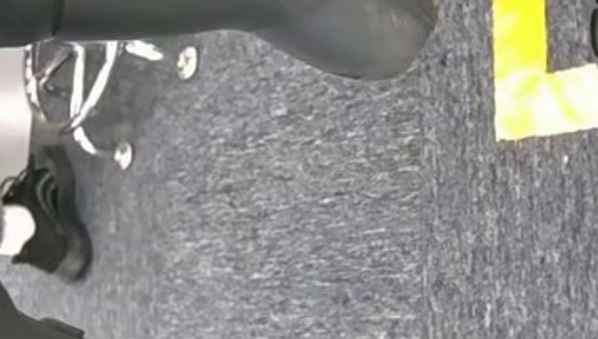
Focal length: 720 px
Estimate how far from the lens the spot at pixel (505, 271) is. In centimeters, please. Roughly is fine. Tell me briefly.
The spot at pixel (505, 271) is at a depth of 66 centimeters.
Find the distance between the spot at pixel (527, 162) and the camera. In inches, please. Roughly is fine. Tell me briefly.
The depth of the spot at pixel (527, 162) is 26 inches.
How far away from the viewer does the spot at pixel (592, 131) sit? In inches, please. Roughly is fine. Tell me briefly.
The distance between the lens and the spot at pixel (592, 131) is 24 inches.
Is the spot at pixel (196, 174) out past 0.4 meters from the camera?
yes
